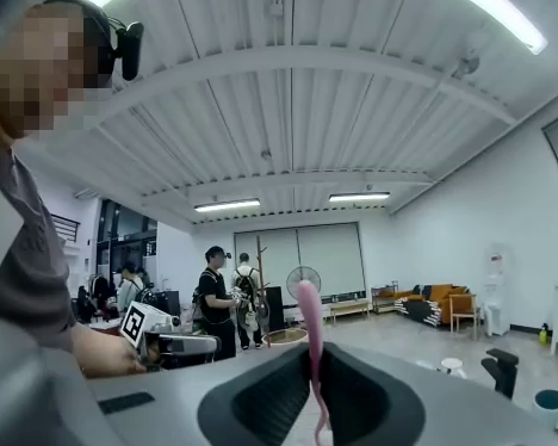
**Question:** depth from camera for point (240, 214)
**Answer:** approx. 4.64 metres

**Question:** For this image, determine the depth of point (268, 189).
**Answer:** approx. 3.06 metres

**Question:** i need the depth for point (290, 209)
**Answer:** approx. 4.59 metres

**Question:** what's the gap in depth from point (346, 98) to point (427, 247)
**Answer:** approx. 1.42 metres

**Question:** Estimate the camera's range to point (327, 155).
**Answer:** approx. 2.58 metres

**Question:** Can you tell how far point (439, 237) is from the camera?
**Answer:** approx. 2.71 metres

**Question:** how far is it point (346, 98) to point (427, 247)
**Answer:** approx. 3.40 metres

